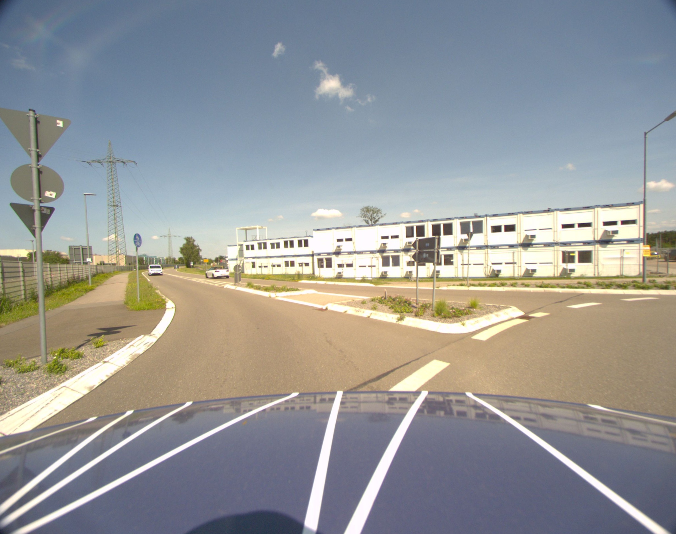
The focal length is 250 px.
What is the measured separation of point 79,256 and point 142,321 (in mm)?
37901

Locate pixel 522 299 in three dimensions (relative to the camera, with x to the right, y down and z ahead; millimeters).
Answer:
(7353, 1292, 9970)

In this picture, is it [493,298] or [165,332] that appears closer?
[165,332]

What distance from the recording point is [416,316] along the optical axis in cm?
672

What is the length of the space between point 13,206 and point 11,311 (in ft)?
28.9

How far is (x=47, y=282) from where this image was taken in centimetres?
1444

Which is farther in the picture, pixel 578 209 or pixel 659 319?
pixel 578 209

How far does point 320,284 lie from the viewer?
62.5ft

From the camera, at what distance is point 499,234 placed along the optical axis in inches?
848

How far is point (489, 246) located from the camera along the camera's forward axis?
21866 millimetres

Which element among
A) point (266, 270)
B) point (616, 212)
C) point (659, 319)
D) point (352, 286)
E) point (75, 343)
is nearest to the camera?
point (75, 343)

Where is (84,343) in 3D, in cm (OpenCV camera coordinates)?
(-570, 172, 570)

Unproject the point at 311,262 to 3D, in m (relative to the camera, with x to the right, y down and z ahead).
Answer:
(-3.84, -0.73, 36.24)

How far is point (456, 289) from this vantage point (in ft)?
42.9

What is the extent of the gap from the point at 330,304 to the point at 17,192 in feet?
26.4

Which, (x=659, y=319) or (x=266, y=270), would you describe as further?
(x=266, y=270)

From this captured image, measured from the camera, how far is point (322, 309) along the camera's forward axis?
9.02m

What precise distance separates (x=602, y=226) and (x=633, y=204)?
2.20 m

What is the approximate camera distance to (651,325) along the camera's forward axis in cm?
567

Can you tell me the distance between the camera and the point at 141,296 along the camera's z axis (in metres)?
12.1

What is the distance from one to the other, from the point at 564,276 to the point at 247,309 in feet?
78.7

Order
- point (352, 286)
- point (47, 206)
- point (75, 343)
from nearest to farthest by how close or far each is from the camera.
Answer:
point (47, 206) → point (75, 343) → point (352, 286)

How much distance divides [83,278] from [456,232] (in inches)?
1400
